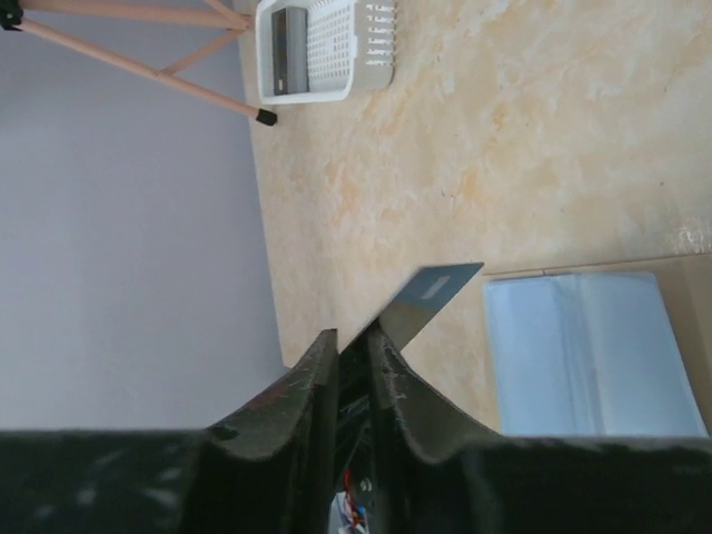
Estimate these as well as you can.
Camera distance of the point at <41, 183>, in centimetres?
approximately 73.0 cm
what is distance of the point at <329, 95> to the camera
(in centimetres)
approximately 38.5 cm
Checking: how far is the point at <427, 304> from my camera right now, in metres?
approximately 0.159 m
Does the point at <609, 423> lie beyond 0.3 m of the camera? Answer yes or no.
no
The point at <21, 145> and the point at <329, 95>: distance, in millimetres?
approximately 588 mm
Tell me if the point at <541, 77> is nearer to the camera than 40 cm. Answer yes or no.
yes
